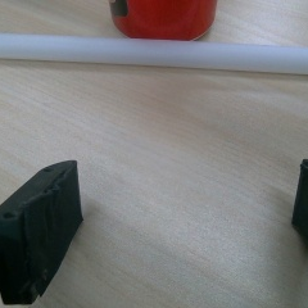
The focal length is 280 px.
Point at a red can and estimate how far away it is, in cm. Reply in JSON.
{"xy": [163, 15], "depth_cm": 12.9}
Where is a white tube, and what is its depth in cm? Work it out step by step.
Location: (108, 51)
Edge pixels: (111, 63), (112, 37)
Size in the image = sqrt((112 - 111)^2 + (63 - 37)^2) = 26 px
True size: about 1.2 cm
Distance = focal length * true size / size in the image = 280 * 1.2 / 26 = 12.9 cm
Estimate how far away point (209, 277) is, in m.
0.095
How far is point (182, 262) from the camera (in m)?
0.098
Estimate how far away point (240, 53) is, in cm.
13.6
